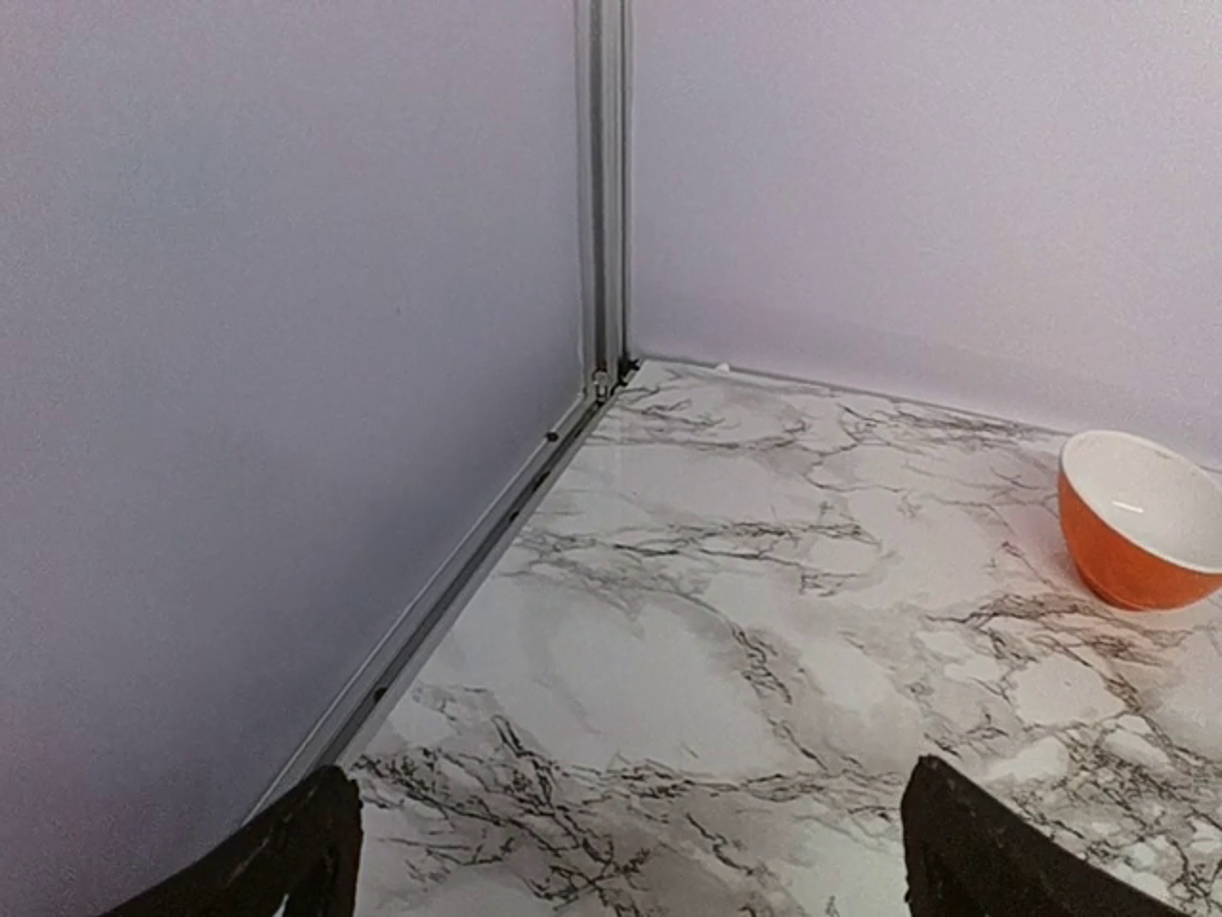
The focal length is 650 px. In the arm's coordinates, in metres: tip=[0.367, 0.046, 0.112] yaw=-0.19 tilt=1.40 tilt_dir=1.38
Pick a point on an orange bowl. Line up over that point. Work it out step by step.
Orange bowl: pixel (1138, 507)
Spot straight below the gripper: below the picture
Gap right in the picture ~ 0.283 m
Gap up in the picture ~ 0.173 m
Picture right, in the arm's axes = (cos(yaw), sin(yaw)) = (cos(-0.19), sin(-0.19)) = (0.982, -0.189)
Picture up, in the arm's axes = (-sin(yaw), cos(yaw)) = (0.189, 0.982)
Move = gap right * picture right + gap up * picture up = 0.283 * (0.982, -0.189) + 0.173 * (0.189, 0.982) = (0.311, 0.116) m
Target = tip + move = (0.367, 0.046) + (0.311, 0.116) = (0.678, 0.162) m
Distance to move = sqrt(0.311**2 + 0.116**2) = 0.332 m
Already lined up (within 0.02 m)? 0.332 >= 0.02, so no
